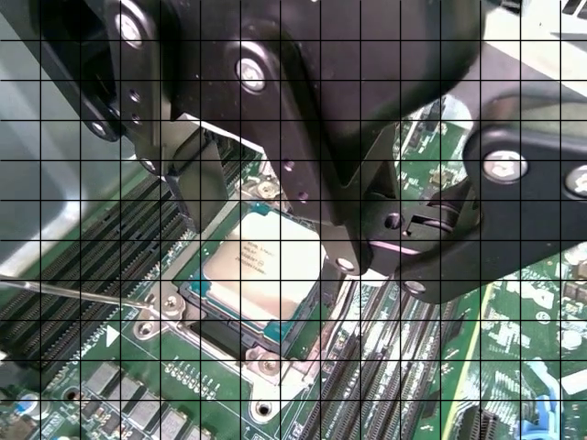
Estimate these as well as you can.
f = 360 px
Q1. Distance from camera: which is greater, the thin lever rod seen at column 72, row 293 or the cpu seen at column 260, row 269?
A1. The cpu.

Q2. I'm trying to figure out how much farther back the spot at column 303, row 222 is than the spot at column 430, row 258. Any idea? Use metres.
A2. ~0.076 meters.

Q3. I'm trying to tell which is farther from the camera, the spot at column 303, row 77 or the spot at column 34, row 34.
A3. The spot at column 34, row 34.

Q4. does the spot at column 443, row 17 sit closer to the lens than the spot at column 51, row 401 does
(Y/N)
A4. Y.

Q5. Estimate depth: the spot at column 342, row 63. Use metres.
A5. ~0.061 meters.

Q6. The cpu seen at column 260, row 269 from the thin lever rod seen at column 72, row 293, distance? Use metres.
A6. ~0.067 meters.

